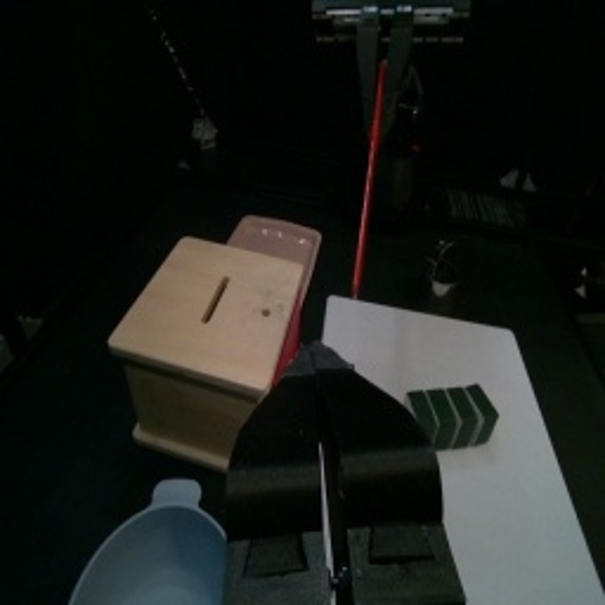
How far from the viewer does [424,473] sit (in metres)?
0.074

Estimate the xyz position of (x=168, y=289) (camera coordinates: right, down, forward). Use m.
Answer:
(-0.133, -0.015, 0.362)

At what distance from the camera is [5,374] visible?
41.6 cm

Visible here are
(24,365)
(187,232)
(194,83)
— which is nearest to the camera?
(24,365)

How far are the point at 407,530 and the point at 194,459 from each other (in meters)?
0.336

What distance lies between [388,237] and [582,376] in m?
0.334

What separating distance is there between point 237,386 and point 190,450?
111 mm

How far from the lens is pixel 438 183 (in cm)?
79.5

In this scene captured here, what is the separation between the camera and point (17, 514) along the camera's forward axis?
0.330 metres

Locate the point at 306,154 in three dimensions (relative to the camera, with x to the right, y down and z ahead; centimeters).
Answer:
(0.7, -26.6, 83.5)

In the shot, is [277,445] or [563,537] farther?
[563,537]

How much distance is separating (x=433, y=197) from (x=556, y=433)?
1.441 ft

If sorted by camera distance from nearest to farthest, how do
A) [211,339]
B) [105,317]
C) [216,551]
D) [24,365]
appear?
[216,551], [211,339], [24,365], [105,317]

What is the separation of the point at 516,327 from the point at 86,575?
57.2cm

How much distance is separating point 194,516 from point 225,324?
0.408 ft

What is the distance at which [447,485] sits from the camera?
2.88 inches

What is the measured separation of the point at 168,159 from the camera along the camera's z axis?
0.728 metres

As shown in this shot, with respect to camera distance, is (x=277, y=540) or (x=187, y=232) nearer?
(x=277, y=540)

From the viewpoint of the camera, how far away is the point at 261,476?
7.4 centimetres

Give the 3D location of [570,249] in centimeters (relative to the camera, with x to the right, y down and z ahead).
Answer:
(51.0, -8.6, 68.6)

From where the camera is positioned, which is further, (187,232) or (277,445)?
(187,232)

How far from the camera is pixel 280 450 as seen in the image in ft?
0.265

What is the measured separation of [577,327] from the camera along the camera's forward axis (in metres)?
0.556
